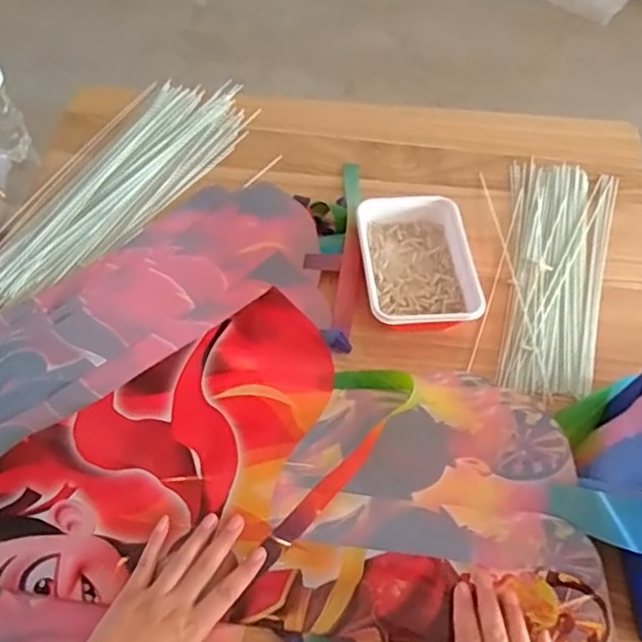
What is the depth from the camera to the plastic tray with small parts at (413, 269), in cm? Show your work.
Edge pixels: (423, 195), (423, 327)
Real span parallel to the image plane ≈ 14.5 cm
Span in pixels = 327 - 195 = 132 px
Focal length ≈ 620 px
Depth = focal length * real span / span in pixels = 620 * 14.5 / 132 = 68.1 cm
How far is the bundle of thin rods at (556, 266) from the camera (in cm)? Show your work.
Edge pixels: (566, 163), (544, 402)
Real span parallel to the image plane ≈ 27.0 cm
Span in pixels = sqrt((566 - 544)^2 + (402 - 163)^2) = 240 px
Depth = focal length * real span / span in pixels = 620 * 27.0 / 240 = 69.8 cm
